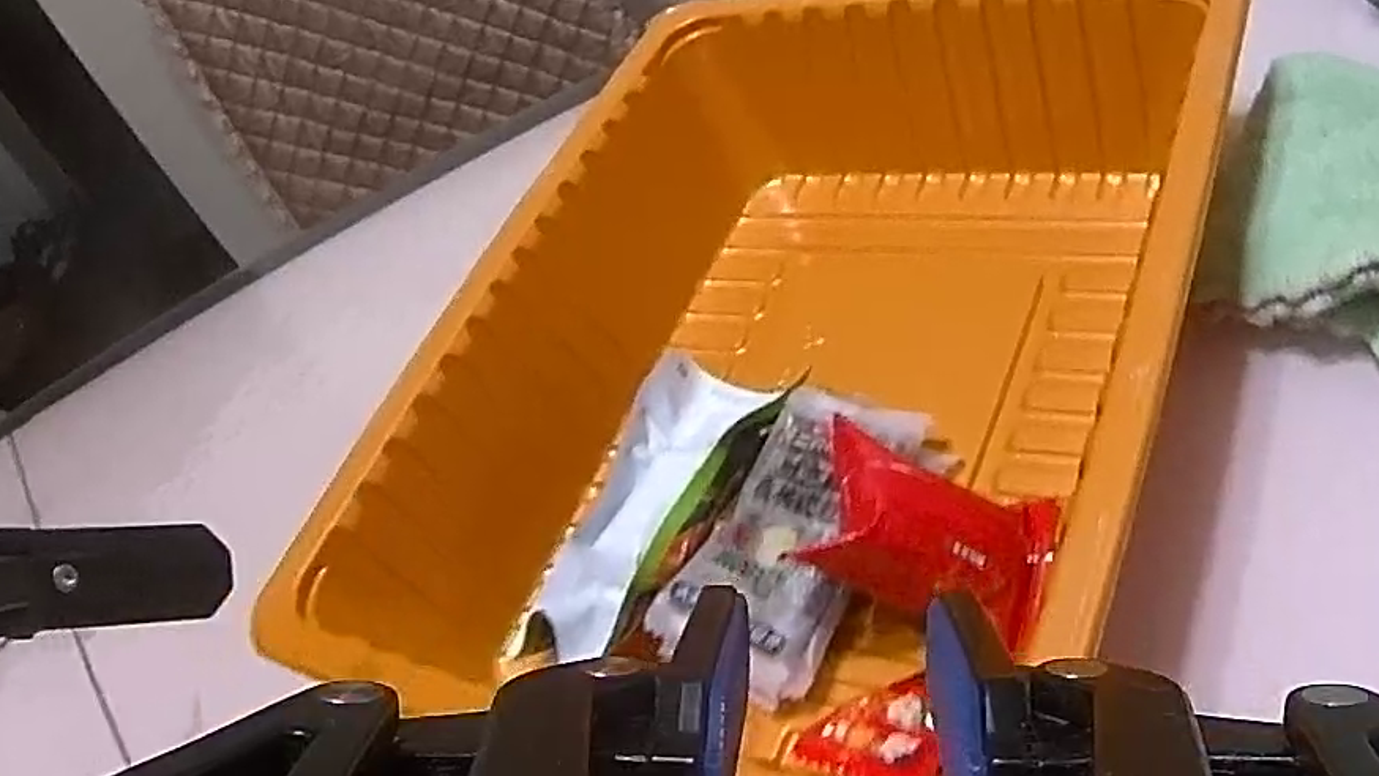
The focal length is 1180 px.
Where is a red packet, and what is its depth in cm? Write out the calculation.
Position in the image: (919, 530)
Endpoints: (898, 615), (951, 476)
Size in the image = √((951 - 898)² + (615 - 476)²) = 149 px
True size ≈ 3.5 cm
Distance = focal length × true size / size in the image = 1180 × 3.5 / 149 = 27.7 cm
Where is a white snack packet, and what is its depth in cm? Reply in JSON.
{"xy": [666, 459], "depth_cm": 32.9}
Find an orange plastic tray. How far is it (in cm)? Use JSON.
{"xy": [556, 221], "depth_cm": 36.7}
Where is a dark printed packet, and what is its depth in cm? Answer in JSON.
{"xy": [792, 507], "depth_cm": 30.0}
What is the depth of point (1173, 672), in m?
0.260
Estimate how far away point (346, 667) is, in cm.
25.7
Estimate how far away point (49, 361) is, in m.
2.226
